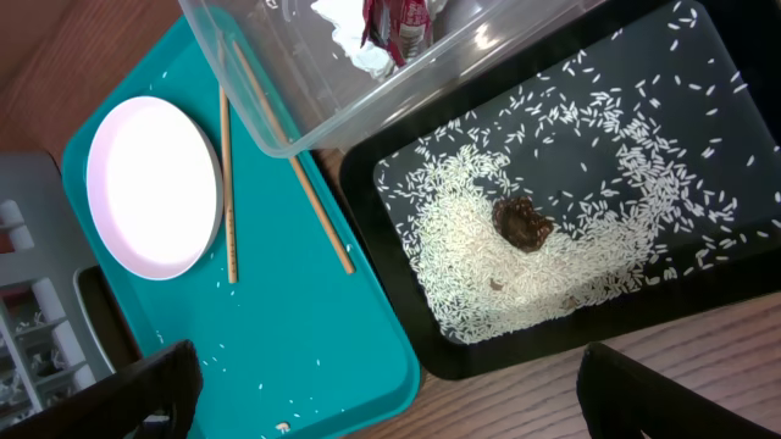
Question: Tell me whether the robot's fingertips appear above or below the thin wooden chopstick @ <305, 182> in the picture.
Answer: below

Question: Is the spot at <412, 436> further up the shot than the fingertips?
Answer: no

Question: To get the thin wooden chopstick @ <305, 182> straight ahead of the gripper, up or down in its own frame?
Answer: down

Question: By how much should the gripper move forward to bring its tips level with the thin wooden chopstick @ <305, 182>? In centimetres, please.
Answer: 26.0 cm

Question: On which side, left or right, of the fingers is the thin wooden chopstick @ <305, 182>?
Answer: left

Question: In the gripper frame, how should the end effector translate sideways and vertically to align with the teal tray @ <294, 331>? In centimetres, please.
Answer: 9.0 cm to the left / 18.3 cm down

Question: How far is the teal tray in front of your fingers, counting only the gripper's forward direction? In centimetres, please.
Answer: 22.5 cm

